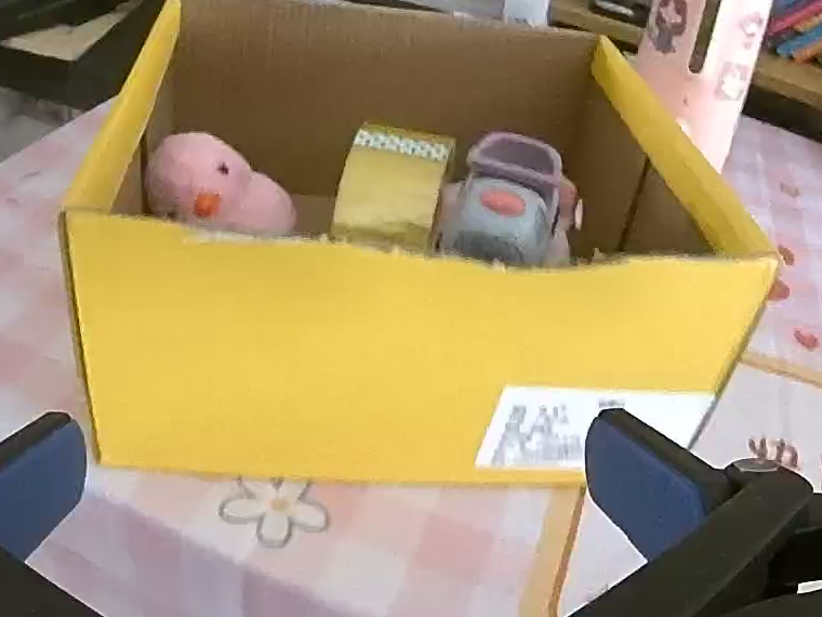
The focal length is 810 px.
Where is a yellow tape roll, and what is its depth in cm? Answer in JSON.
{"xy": [389, 182], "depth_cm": 34.5}
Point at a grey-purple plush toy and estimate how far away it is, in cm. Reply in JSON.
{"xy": [508, 201], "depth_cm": 29.7}
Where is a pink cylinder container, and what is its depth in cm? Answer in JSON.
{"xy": [706, 41], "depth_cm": 48.4}
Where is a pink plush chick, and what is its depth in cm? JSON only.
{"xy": [215, 185], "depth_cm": 33.7}
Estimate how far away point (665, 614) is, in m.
0.064
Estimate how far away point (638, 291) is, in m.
0.252
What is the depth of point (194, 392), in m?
0.271
